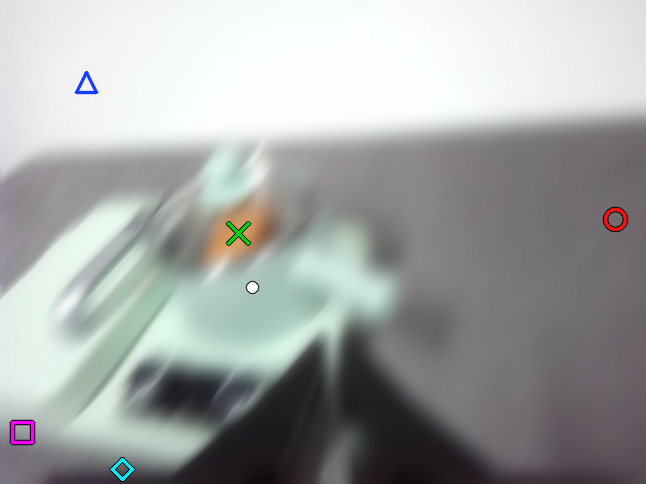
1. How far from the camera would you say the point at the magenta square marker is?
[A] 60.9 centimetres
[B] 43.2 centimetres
[B] 43.2 centimetres
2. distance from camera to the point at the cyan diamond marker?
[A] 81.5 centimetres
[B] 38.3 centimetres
[B] 38.3 centimetres
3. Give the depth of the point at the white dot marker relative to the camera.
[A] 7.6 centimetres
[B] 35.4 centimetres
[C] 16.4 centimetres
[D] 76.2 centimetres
[B] 35.4 centimetres
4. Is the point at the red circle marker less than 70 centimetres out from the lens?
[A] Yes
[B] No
[A] Yes
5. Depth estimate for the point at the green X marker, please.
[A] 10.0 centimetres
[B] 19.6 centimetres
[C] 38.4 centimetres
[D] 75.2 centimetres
[C] 38.4 centimetres
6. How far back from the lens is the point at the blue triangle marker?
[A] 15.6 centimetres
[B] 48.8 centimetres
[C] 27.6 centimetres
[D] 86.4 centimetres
[D] 86.4 centimetres
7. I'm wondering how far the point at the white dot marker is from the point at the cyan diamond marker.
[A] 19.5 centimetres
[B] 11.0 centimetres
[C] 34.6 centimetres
[A] 19.5 centimetres
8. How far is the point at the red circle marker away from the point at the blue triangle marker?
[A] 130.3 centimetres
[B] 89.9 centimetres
[B] 89.9 centimetres
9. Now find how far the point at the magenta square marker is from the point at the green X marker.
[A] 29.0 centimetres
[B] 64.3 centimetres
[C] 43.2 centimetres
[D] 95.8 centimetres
[A] 29.0 centimetres
